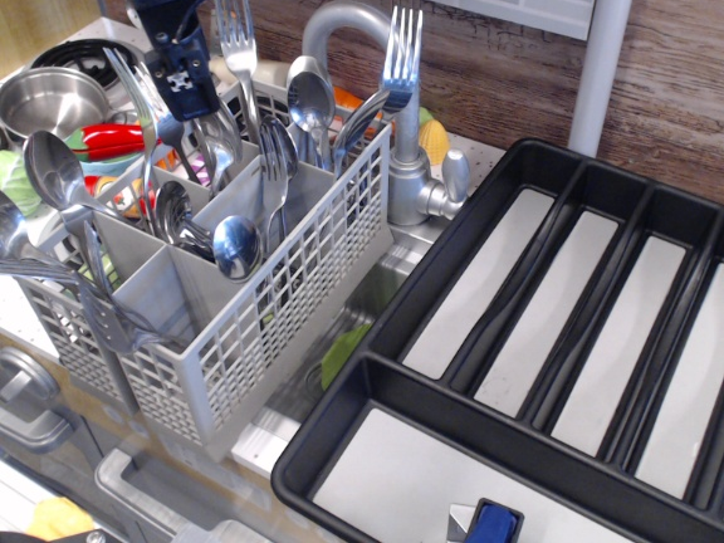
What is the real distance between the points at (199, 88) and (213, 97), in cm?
0.9
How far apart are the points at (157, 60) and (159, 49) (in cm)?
1.7
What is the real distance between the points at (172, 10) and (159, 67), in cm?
3.0
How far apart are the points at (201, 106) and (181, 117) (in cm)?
1.3
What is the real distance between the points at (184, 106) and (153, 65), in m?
0.04
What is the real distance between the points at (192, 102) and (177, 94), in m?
0.01
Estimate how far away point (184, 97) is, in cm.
42.6
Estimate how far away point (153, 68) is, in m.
0.40
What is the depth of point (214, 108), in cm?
43.1
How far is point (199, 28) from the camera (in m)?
0.46
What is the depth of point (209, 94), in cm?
42.1
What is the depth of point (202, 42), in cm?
47.0
